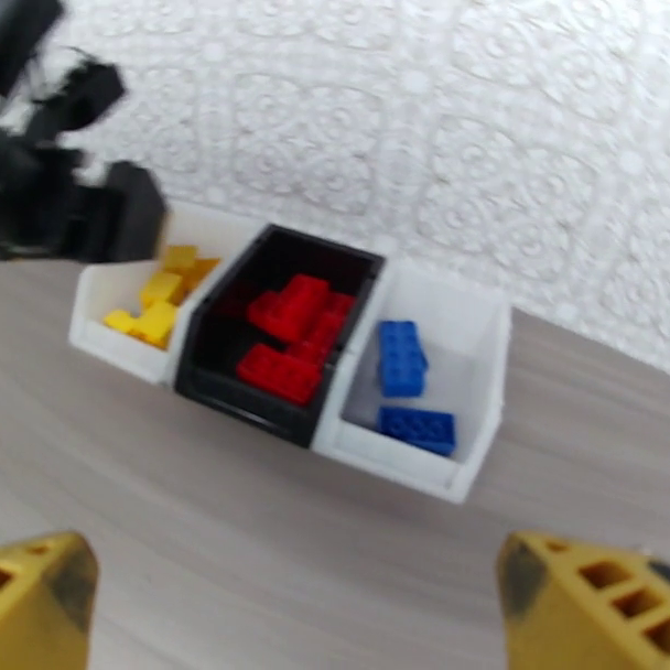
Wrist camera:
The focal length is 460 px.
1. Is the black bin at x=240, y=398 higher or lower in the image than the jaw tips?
higher
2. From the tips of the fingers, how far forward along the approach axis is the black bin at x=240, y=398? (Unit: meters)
0.230
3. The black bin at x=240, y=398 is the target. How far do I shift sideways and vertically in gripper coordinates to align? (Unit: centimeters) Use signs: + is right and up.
[-4.8, -11.4]
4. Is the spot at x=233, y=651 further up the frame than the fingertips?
no
